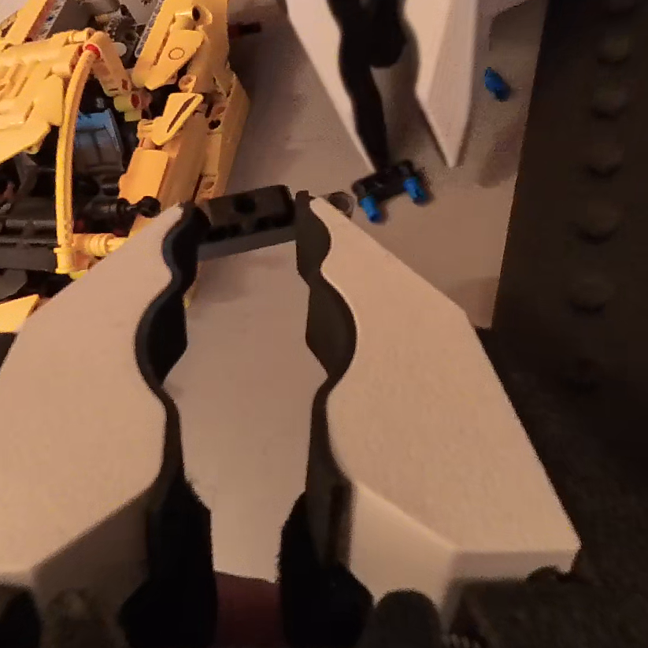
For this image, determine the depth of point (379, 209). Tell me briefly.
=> 8.8 inches.
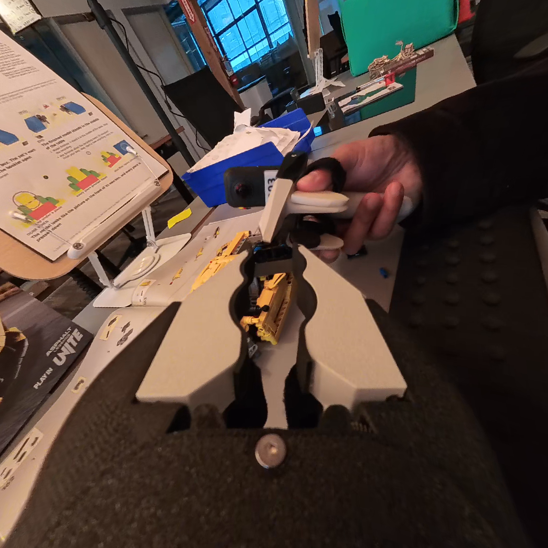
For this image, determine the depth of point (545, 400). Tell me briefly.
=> 5.2 inches.
